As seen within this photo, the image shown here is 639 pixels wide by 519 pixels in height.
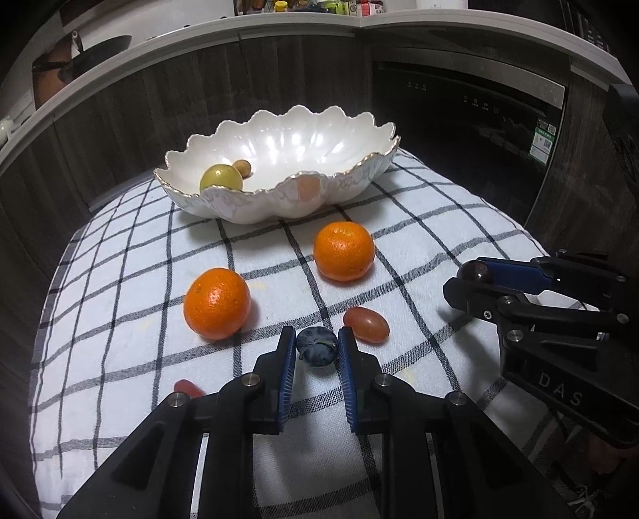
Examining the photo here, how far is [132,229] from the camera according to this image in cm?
25.2

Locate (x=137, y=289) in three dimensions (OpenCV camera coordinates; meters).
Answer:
(-0.166, 0.016, 0.184)

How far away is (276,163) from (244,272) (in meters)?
0.209

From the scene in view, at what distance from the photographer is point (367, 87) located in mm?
630

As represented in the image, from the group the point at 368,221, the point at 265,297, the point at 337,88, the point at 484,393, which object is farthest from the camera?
the point at 337,88

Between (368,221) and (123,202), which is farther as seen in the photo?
(123,202)

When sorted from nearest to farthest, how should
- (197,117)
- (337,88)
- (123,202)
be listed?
(123,202)
(197,117)
(337,88)

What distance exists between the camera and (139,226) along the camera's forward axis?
255mm

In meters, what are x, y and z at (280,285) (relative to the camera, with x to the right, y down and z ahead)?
(-0.027, 0.010, 0.181)

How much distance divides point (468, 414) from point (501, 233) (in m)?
0.221

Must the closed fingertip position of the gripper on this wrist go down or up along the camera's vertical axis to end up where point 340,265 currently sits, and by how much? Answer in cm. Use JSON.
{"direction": "up", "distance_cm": 3.9}

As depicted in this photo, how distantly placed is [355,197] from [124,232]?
30.0 cm

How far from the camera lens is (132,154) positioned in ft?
1.624

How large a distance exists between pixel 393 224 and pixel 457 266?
72mm

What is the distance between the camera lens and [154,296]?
0.179m

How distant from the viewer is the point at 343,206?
0.248 m

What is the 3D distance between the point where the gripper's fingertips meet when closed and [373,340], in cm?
3.4

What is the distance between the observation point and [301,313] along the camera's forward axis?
163 mm

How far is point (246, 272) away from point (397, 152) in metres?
0.312

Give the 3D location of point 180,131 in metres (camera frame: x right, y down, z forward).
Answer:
(-0.381, -0.393, 0.530)

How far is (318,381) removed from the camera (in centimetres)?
12.9

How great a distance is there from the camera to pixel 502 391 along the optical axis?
0.345 ft

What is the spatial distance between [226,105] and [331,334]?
70.2 cm

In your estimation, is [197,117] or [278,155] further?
[197,117]

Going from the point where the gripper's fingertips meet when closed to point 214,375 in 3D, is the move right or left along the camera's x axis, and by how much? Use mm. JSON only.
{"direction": "left", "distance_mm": 63}

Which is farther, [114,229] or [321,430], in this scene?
[114,229]

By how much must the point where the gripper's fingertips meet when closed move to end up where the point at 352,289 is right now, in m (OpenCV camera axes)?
(0.026, -0.022, 0.044)
